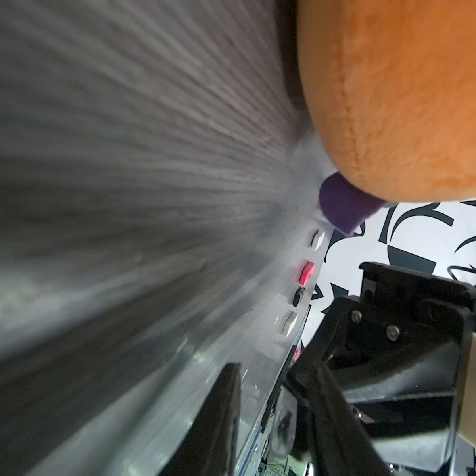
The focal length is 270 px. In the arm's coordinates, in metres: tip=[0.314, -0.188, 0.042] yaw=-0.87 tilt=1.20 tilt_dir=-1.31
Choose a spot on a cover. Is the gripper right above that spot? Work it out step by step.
Cover: at (282, 425)
Where the gripper would land: (203, 346)
Gap right in the picture ≈ -0.009 m (measured parallel to the ground, though from here the point appears right of the landing spot)
Gap up in the picture ≈ -0.015 m
Picture right, in the arm's axes = (cos(yaw), sin(yaw)) = (cos(-0.87), sin(-0.87)) = (0.645, -0.764)
Picture up, in the arm's axes = (-sin(yaw), cos(yaw)) = (0.764, 0.645)
Move = gap right · picture right + gap up · picture up = -0.009 · (0.645, -0.764) + (-0.015) · (0.764, 0.645) = (-0.017, -0.003) m
Target = tip + move = (0.314, -0.188) + (-0.017, -0.003) = (0.297, -0.191) m
Length of the move = √((-0.017)² + (-0.003)²) = 0.017 m
Lined up (within 0.02 m)? 0.017 < 0.02, so yes
